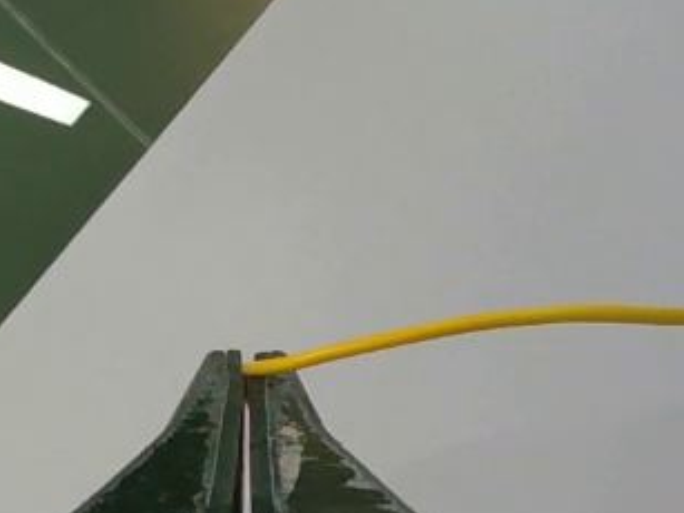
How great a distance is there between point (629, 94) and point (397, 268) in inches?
6.33

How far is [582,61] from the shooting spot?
549mm

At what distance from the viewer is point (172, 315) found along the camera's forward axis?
0.608 m

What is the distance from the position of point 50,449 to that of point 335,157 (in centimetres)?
27.0

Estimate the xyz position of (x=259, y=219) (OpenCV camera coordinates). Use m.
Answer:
(-0.052, -0.023, 0.594)

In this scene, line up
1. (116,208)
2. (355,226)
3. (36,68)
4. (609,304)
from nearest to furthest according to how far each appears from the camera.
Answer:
(609,304)
(355,226)
(116,208)
(36,68)

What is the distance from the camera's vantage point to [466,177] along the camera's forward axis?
563 millimetres

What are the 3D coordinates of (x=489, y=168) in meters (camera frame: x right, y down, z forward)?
(0.083, -0.051, 0.561)

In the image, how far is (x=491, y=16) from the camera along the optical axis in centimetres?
56.1

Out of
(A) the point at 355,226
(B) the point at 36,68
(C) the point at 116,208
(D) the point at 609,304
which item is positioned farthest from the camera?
(B) the point at 36,68

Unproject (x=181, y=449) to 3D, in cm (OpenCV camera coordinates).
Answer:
(-1.7, 2.0, 10.1)

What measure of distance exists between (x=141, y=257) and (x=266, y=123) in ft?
0.388

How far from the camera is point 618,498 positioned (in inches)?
21.25

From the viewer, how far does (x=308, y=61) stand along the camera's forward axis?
588 millimetres

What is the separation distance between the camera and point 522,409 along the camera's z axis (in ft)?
1.816

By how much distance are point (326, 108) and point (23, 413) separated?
0.940 ft

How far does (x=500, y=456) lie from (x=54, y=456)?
0.289 metres

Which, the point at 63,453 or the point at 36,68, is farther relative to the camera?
the point at 36,68

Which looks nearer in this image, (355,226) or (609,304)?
(609,304)

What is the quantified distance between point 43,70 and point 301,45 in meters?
0.385

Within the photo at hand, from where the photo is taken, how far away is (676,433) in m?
0.533

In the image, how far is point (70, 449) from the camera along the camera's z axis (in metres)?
0.622

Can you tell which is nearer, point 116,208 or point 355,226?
point 355,226
